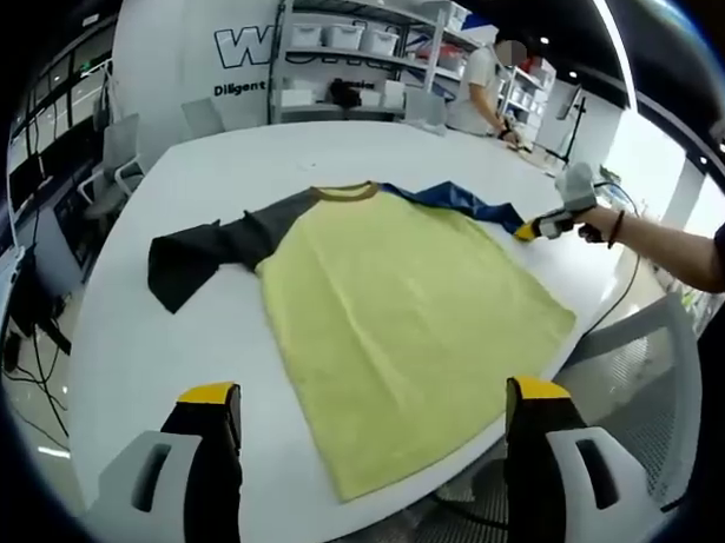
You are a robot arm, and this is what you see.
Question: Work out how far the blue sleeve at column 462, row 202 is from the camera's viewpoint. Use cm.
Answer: 42.8 cm

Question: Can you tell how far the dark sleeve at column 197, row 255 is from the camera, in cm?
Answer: 27.3 cm

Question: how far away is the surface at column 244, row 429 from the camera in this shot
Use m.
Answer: 0.156 m

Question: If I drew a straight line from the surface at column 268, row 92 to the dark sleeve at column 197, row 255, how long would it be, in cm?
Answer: 255.0 cm

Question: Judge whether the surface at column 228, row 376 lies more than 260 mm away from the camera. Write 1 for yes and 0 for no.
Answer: 0

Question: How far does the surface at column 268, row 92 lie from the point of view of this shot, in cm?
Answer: 192.6 cm

